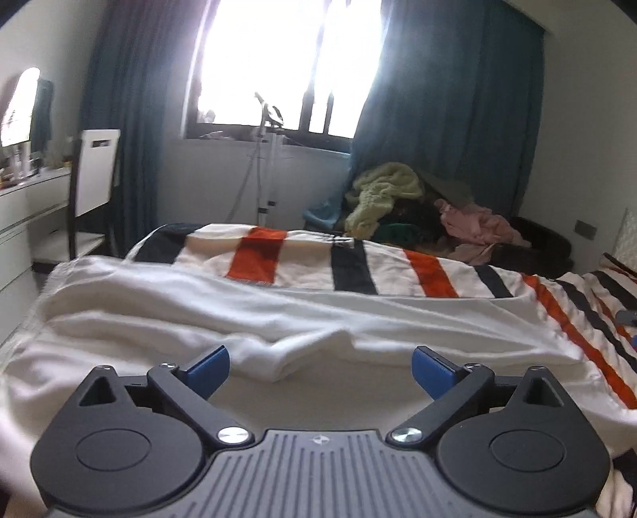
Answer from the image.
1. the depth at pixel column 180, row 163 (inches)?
62.6 in
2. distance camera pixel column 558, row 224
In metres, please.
1.540 m
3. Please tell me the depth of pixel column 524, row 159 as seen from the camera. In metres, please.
1.738 m
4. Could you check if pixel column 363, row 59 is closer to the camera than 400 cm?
yes
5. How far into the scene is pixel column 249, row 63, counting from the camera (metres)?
1.516 m
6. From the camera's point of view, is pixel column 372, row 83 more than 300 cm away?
no
